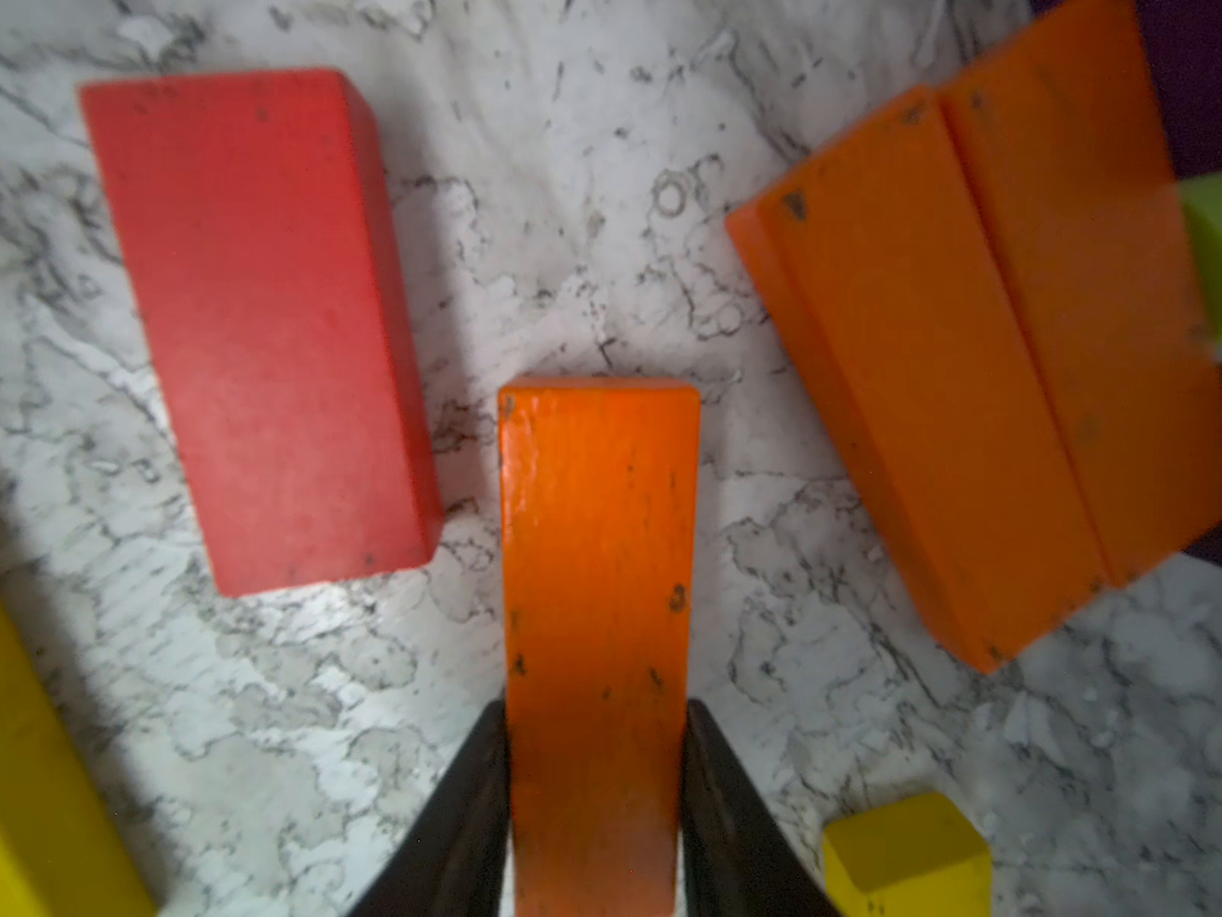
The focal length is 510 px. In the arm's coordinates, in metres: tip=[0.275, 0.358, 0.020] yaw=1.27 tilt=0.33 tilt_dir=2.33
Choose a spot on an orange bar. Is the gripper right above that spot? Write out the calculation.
Orange bar: pixel (598, 441)
Spot straight below the gripper: (602, 739)
Gap right in the picture ≈ -0.004 m
Gap up in the picture ≈ 0.054 m
Picture right, in the arm's axes = (cos(yaw), sin(yaw)) = (cos(1.27), sin(1.27)) = (0.296, 0.955)
Picture up, in the arm's axes = (-sin(yaw), cos(yaw)) = (-0.955, 0.296)
Move = gap right * picture right + gap up * picture up = -0.004 * (0.296, 0.955) + 0.054 * (-0.955, 0.296) = (-0.053, 0.012) m
Goal = tip + move = (0.275, 0.358) + (-0.053, 0.012) = (0.222, 0.370) m
Distance to move = sqrt((-0.053)^2 + 0.012^2) = 0.054 m
Lined up (within 0.02 m)? 0.054 >= 0.02, so no
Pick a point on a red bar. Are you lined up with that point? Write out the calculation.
Red bar: pixel (242, 160)
Spot straight below the gripper: (602, 739)
Gap right in the picture ≈ -0.048 m
Gap up in the picture ≈ 0.087 m
Picture right, in the arm's axes = (cos(yaw), sin(yaw)) = (cos(1.27), sin(1.27)) = (0.296, 0.955)
Picture up, in the arm's axes = (-sin(yaw), cos(yaw)) = (-0.955, 0.296)
Move = gap right * picture right + gap up * picture up = -0.048 * (0.296, 0.955) + 0.087 * (-0.955, 0.296) = (-0.097, -0.020) m
Goal = tip + move = (0.275, 0.358) + (-0.097, -0.020) = (0.178, 0.338) m
Distance to move = sqrt((-0.097)^2 + (-0.020)^2) = 0.099 m
Lined up (within 0.02 m)? 0.099 >= 0.02, so no
